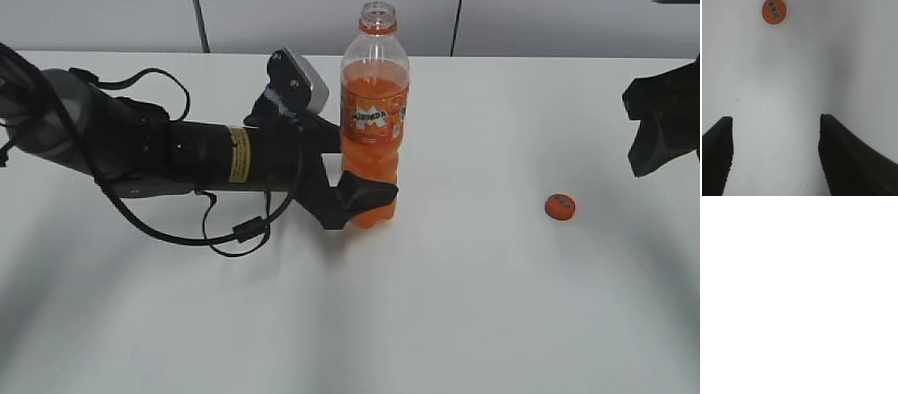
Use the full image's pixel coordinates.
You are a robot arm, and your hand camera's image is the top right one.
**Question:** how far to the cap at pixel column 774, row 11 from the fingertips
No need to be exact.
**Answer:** ~169 millimeters

